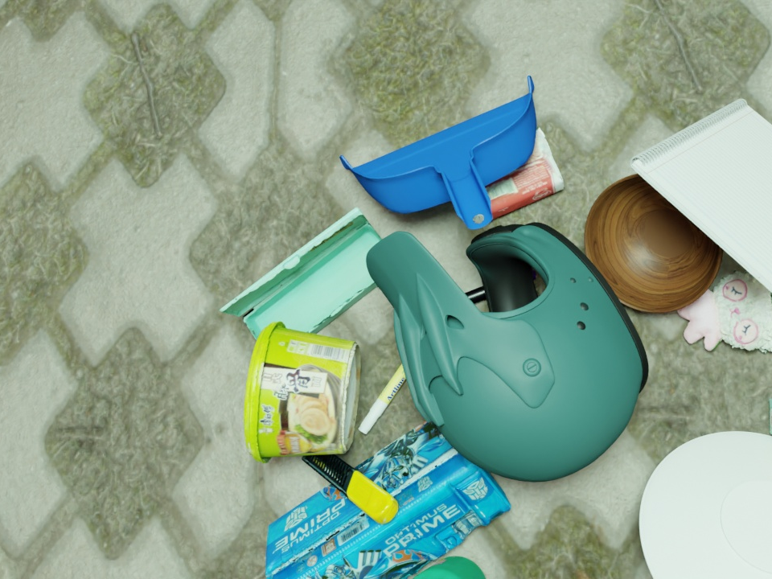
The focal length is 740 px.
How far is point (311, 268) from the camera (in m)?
0.781
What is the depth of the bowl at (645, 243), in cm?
78.3
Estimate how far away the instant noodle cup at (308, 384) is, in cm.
77.1
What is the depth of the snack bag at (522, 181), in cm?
84.8
